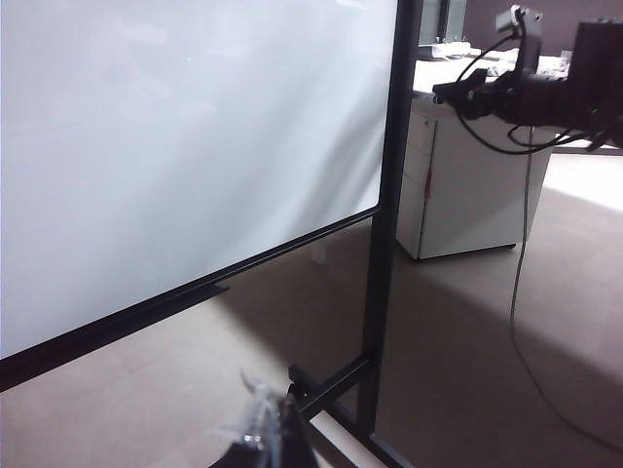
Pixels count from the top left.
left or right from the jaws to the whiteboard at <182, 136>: left
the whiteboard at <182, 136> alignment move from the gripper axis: 13.2cm to the left / 5.0cm down
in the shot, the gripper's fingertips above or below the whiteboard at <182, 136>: below
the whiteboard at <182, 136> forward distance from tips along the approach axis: 37.2cm
